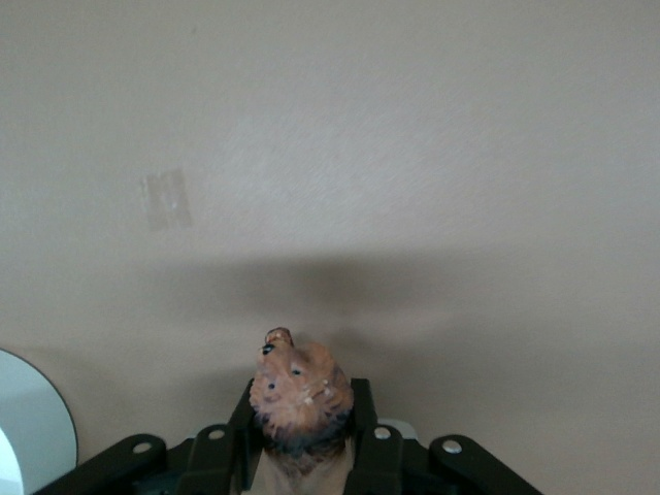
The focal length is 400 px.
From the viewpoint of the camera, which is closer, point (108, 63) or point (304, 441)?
point (304, 441)

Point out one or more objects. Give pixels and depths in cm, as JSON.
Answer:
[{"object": "lion statue", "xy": [298, 390], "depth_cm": 12.1}]

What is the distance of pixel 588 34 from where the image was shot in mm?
198

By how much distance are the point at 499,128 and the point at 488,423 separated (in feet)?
0.508

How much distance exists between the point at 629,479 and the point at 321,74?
0.883 feet

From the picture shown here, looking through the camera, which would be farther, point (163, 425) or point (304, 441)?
point (163, 425)

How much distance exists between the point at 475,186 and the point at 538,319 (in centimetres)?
7.8

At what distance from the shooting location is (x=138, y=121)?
20.0 cm

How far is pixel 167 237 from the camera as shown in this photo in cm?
20.5

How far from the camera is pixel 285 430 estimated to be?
0.119 metres

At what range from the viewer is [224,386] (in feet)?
0.692

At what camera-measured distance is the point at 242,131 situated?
0.201m

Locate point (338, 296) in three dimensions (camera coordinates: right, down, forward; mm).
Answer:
(3, 23, 208)

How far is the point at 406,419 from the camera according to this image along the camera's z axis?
0.213m

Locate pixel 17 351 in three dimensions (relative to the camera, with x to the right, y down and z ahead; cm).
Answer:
(-16.7, 5.2, 20.9)

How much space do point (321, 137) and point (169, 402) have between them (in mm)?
160

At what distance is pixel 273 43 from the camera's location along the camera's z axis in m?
0.198

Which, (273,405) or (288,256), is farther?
(288,256)
